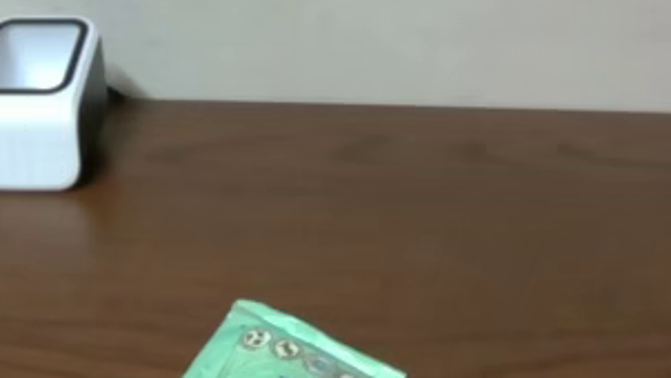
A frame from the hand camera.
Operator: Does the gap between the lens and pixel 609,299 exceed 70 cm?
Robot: No
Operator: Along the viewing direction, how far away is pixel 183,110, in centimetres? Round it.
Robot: 60 cm
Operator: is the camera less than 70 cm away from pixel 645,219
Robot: Yes
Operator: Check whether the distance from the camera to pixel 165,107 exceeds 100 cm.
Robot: No
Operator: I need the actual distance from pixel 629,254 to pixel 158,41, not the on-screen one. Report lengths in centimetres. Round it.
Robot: 39 cm
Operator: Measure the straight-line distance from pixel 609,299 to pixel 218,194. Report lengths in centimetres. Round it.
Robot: 25 cm
